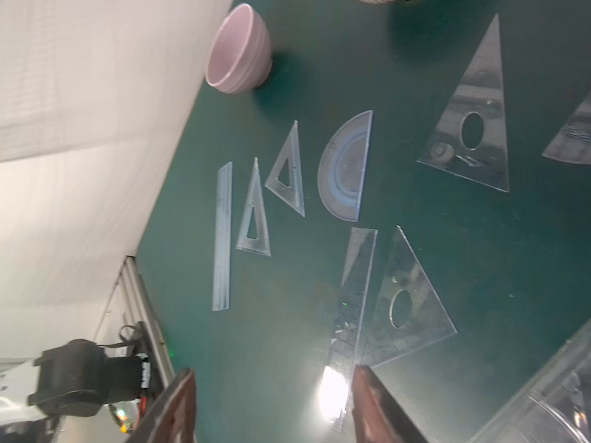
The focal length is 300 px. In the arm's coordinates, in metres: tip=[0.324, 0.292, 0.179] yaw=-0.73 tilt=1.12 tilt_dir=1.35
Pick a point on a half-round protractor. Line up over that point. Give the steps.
Half-round protractor: pixel (342, 167)
Where the gripper would land: (444, 377)
Offset right in the image: about -0.055 m
Offset up in the image: about 0.179 m
Image right, in the arm's axes = (cos(yaw), sin(yaw)) = (cos(-0.73), sin(-0.73)) = (0.745, -0.667)
Image up, in the arm's axes = (-sin(yaw), cos(yaw)) = (0.667, 0.745)
Move = offset right * image right + offset up * image up = -0.055 * (0.745, -0.667) + 0.179 * (0.667, 0.745) = (0.078, 0.170) m
Target = tip + move = (0.324, 0.292) + (0.078, 0.170) = (0.402, 0.462) m
Length of the move = sqrt(0.078^2 + 0.170^2) = 0.187 m
Lined up before moving (within 0.02 m)? 0.187 >= 0.02, so no
